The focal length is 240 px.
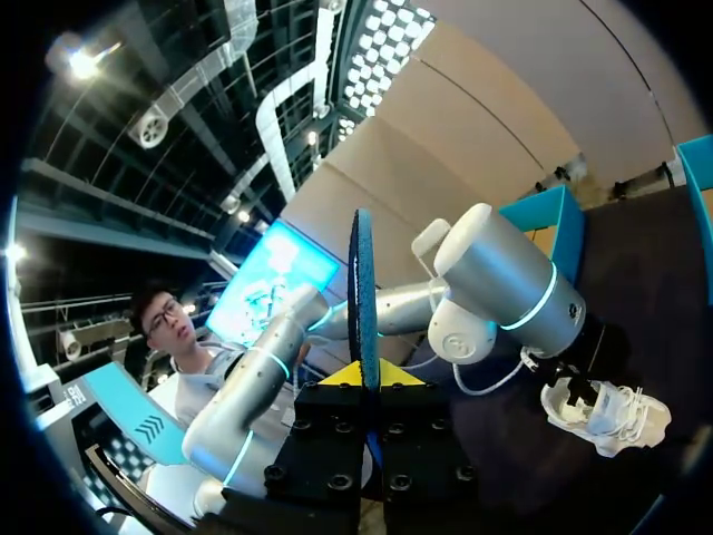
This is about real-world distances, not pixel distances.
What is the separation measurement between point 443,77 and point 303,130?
5.581 meters

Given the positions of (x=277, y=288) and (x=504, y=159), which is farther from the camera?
(x=504, y=159)

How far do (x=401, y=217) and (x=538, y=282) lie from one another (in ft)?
6.570

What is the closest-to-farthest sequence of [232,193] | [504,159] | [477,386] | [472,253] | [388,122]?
[472,253] → [477,386] → [504,159] → [388,122] → [232,193]

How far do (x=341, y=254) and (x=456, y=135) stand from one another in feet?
5.287

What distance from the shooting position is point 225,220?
590.8 cm

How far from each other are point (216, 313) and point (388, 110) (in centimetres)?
241.7

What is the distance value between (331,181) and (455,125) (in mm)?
1305

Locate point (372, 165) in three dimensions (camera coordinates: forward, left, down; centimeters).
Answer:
(203.9, 0.0, -101.5)

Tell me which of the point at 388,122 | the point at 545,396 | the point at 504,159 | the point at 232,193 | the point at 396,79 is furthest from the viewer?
the point at 232,193

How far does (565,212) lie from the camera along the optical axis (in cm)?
43.5

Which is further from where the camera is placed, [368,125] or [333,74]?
[333,74]

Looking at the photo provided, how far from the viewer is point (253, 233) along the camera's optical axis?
6.656 meters

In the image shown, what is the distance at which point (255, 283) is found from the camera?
1.646 metres

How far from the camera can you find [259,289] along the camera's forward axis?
165.3 centimetres

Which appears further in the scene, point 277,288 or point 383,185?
point 383,185

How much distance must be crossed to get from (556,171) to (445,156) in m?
1.207

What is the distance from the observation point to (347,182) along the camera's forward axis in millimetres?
2009

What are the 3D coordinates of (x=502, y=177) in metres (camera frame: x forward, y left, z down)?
(2.037, -1.362, -1.005)

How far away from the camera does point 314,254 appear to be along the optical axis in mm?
1823

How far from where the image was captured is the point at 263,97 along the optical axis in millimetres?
3554

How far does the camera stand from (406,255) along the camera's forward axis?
2149mm

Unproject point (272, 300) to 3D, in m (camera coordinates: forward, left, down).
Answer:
(1.680, 0.769, 0.203)
